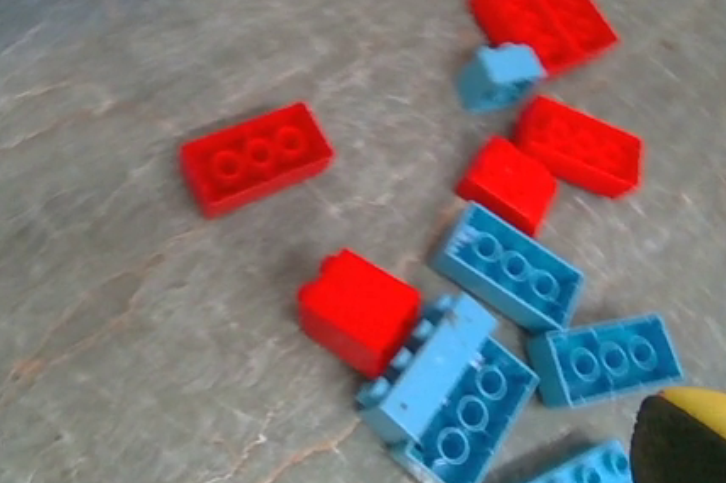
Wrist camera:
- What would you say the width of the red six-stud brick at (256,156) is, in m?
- 0.036 m.
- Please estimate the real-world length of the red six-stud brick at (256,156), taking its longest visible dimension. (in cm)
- 6.8 cm.
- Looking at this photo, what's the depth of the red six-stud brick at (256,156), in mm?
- 306 mm.
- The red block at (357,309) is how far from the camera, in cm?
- 26.5 cm.
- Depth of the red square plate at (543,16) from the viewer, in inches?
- 14.9 in.
